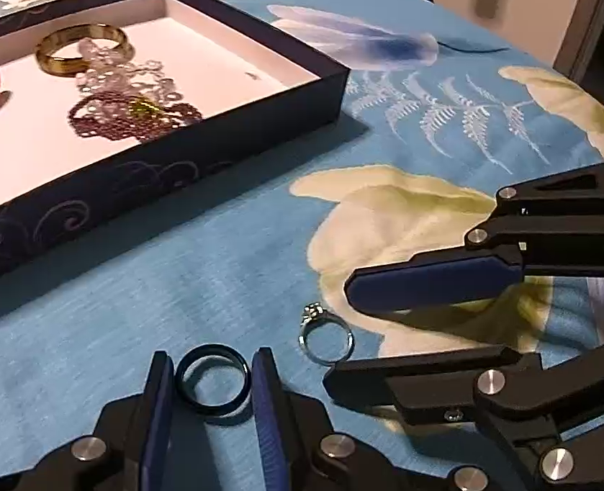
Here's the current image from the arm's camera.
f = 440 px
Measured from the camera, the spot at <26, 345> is 12 cm away.
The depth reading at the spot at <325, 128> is 23 cm.
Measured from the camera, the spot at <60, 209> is 14 cm away.
